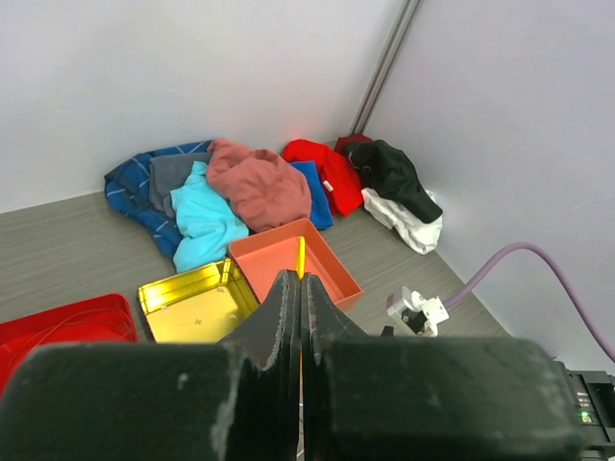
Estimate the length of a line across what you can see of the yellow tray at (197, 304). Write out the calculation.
Physical size ≈ 17.4 cm
Edge pixels: (149, 323), (250, 290)
Size in the image = √((250 - 149)² + (323 - 290)²) = 106 px
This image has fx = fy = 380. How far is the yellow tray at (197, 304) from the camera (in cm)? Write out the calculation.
Depth = focal length · physical size / size in the image = 380 · 17.4 / 106 = 62.4 cm
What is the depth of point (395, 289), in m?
0.799
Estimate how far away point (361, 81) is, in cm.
94.1
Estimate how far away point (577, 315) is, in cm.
72.8
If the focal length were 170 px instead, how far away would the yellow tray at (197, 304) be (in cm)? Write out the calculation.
Depth = focal length · physical size / size in the image = 170 · 17.4 / 106 = 27.9 cm
